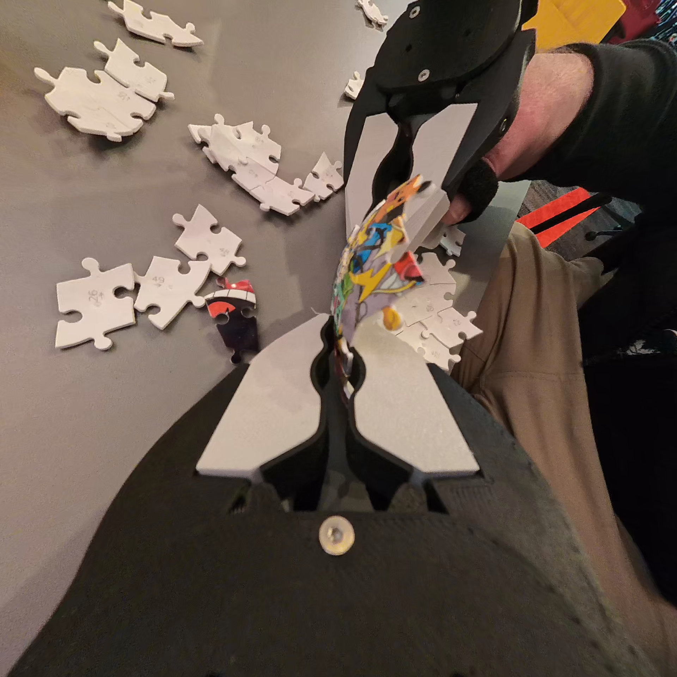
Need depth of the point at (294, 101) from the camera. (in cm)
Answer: approx. 21.2 centimeters
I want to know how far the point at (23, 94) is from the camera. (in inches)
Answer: approx. 5.2 inches
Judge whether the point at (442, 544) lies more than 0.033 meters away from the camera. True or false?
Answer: true
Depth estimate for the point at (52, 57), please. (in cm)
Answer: approx. 14.4 centimeters
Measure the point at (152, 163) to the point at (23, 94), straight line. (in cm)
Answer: approx. 5.6 centimeters
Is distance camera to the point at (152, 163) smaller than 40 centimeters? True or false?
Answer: true
